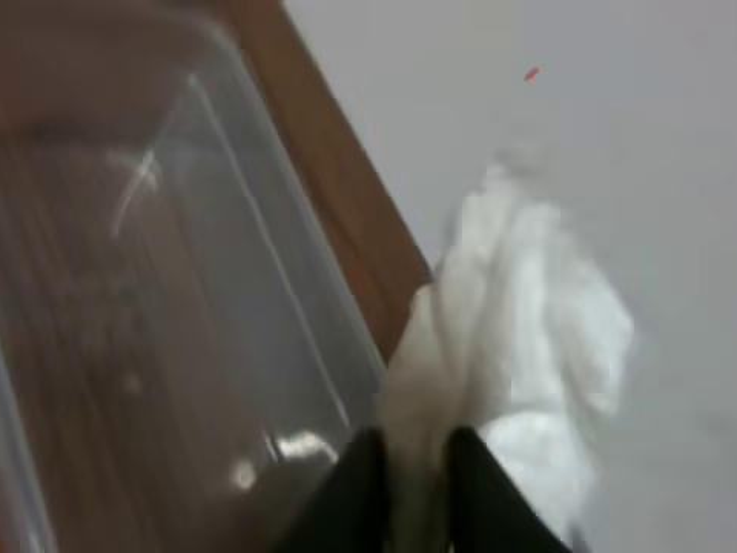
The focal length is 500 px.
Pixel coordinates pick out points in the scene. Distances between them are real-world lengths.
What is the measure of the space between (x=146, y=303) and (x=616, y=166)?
30.3 centimetres

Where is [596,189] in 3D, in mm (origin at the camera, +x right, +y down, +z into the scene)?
(160, -61, 335)

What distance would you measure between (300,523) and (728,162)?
1.086ft

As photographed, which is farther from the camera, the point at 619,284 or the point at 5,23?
the point at 619,284

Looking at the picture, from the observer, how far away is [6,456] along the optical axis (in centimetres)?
13.6

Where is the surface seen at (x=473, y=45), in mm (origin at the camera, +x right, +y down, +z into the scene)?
(82, -180, 381)

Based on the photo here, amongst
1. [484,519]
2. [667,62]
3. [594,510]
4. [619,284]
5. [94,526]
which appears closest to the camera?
[484,519]

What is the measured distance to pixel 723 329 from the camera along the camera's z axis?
0.966 feet

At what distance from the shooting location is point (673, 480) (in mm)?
329

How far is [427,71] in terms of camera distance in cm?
41.4

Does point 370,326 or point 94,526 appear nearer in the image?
point 94,526

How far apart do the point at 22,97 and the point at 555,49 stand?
0.320 metres

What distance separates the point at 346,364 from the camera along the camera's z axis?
0.245m

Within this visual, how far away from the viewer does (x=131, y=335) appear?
26.3cm

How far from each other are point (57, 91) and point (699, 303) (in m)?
0.387

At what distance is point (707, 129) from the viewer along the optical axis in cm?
28.6

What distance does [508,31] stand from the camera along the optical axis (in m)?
0.361
